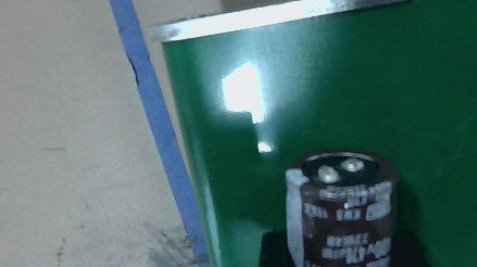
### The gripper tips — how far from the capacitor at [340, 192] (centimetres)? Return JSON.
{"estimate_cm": 4.5}

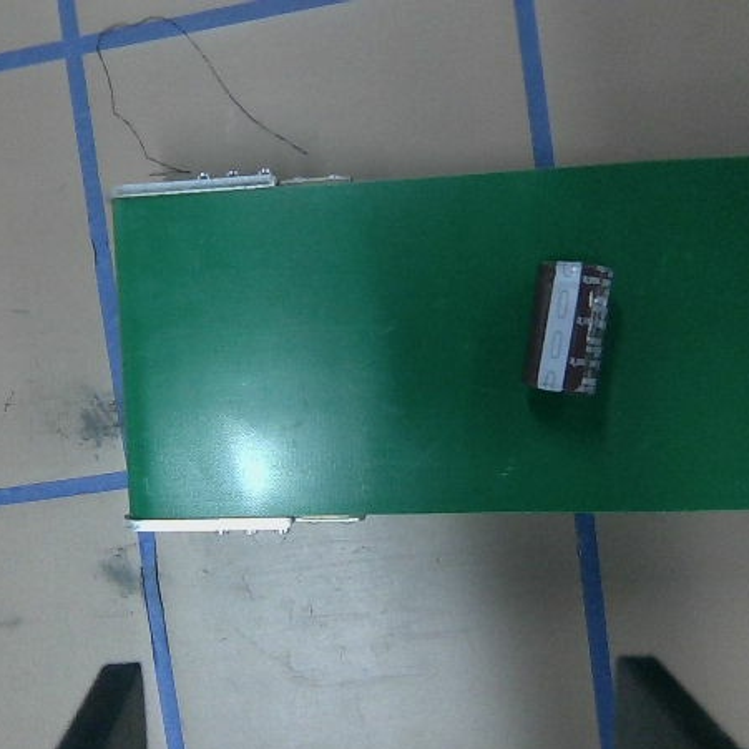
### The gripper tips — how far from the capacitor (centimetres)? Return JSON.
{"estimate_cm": 19.3}

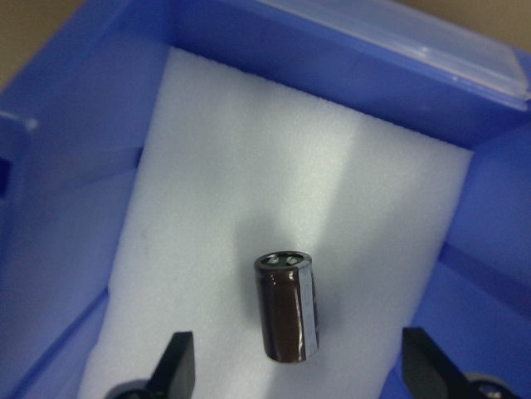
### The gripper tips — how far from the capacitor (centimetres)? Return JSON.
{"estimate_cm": 4.5}

